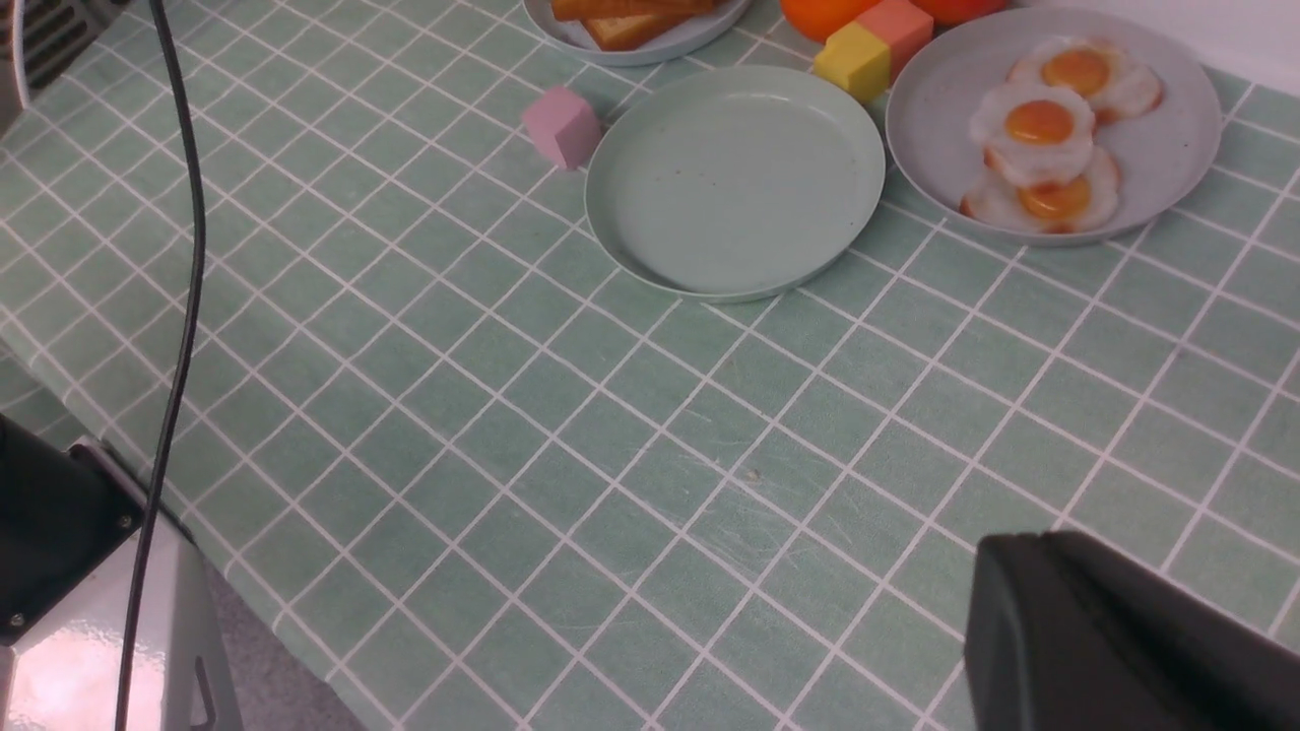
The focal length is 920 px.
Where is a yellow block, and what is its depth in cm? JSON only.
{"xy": [850, 62], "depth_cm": 57.7}
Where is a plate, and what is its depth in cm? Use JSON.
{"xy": [737, 165], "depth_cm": 59.1}
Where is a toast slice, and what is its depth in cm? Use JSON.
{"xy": [621, 34], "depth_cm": 65.1}
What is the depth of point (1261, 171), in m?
0.525
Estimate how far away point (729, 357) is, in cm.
52.6
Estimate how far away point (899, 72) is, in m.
0.598
